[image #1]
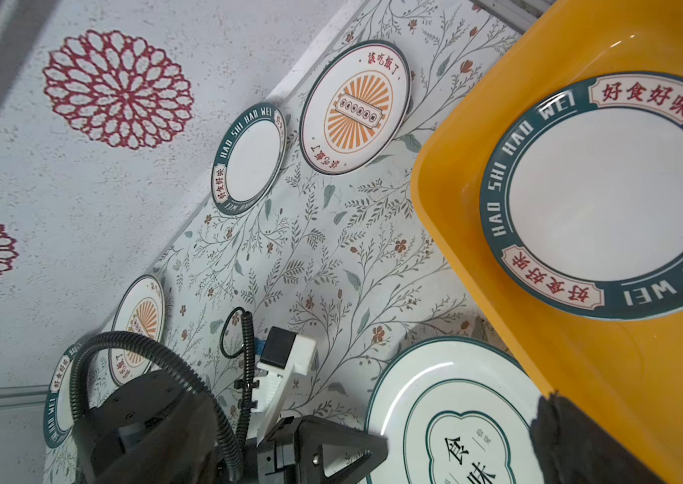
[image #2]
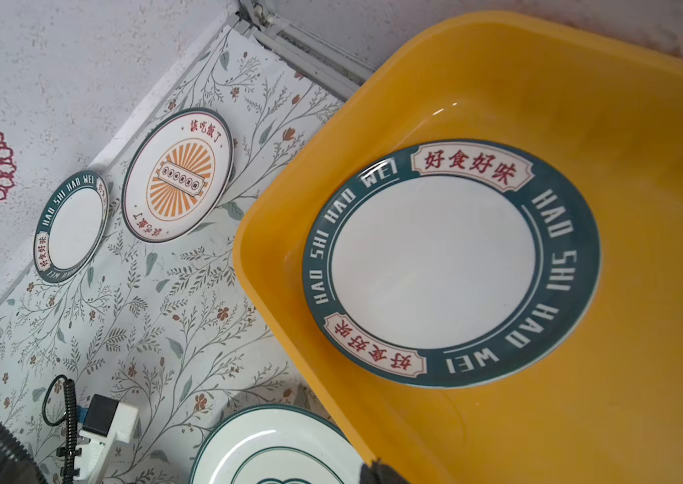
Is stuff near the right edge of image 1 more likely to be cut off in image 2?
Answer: no
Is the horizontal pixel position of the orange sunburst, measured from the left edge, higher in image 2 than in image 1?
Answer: no
